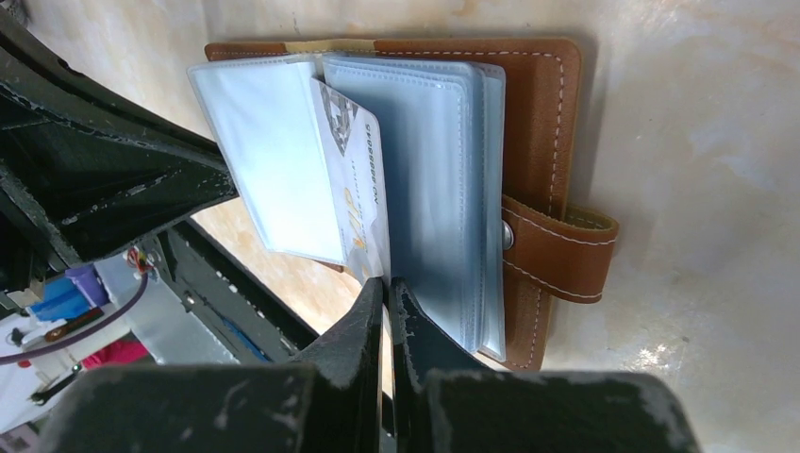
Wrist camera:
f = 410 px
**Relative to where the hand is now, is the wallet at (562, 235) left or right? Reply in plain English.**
Pretty sure it's right.

